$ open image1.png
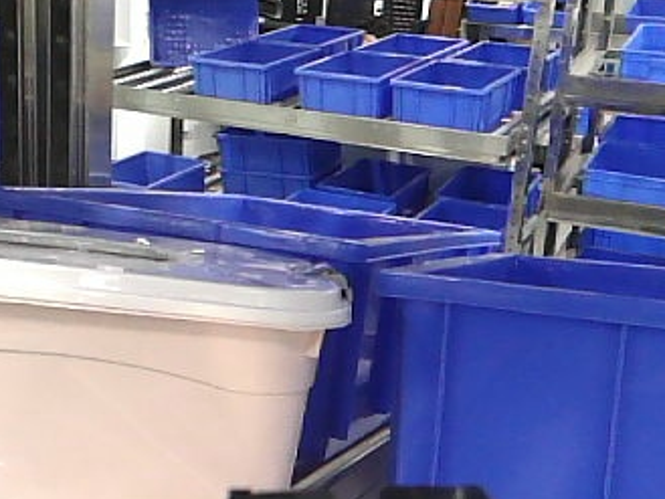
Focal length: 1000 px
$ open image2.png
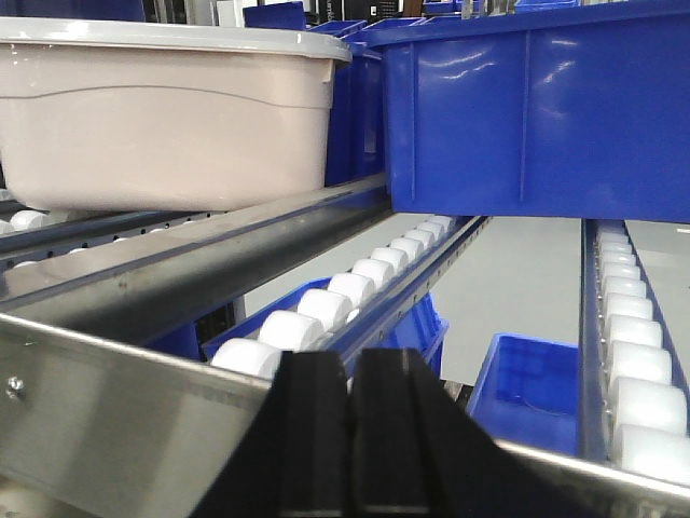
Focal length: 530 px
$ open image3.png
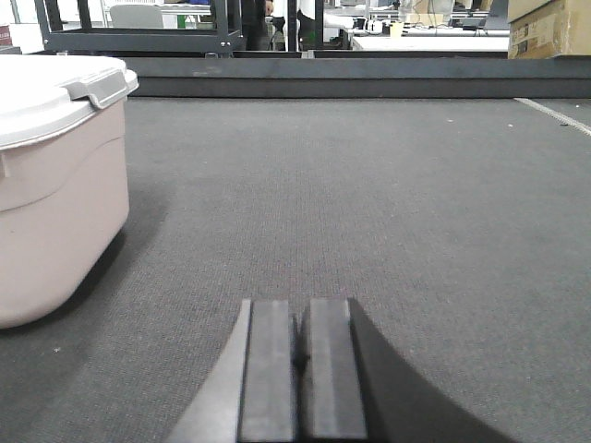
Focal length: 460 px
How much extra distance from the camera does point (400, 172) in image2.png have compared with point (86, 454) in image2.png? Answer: about 14.2in
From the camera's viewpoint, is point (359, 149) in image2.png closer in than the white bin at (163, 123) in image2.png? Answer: no
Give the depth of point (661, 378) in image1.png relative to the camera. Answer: about 21.5in
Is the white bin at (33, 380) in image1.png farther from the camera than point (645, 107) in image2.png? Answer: yes
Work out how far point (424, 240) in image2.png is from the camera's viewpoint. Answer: about 17.2in
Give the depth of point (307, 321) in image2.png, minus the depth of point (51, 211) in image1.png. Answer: -22.6in
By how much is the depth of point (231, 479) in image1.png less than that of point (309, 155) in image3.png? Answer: 4.3in
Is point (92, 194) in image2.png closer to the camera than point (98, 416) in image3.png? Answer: no
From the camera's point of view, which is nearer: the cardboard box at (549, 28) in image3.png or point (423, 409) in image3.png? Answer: point (423, 409) in image3.png
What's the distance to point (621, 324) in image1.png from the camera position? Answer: about 21.6in
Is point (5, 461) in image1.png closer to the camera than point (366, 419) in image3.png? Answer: no
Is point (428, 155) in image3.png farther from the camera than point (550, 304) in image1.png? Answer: yes
